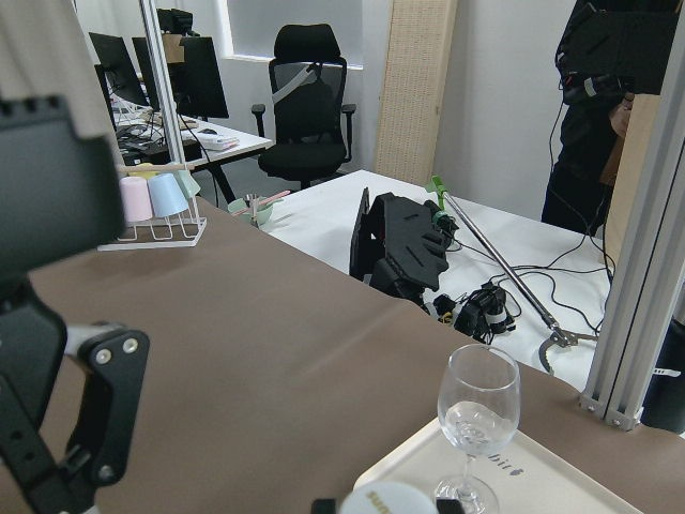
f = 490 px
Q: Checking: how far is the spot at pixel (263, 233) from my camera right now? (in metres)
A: Depth: 1.18m.
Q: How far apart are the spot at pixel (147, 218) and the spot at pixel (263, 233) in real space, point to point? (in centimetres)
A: About 26cm apart.
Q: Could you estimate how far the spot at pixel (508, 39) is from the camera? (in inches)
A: I'd say 98in.
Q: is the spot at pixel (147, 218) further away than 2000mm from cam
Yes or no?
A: no
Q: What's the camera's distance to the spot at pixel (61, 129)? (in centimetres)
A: The camera is 13cm from the spot at pixel (61, 129).
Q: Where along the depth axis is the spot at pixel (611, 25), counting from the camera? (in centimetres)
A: The depth is 100cm.
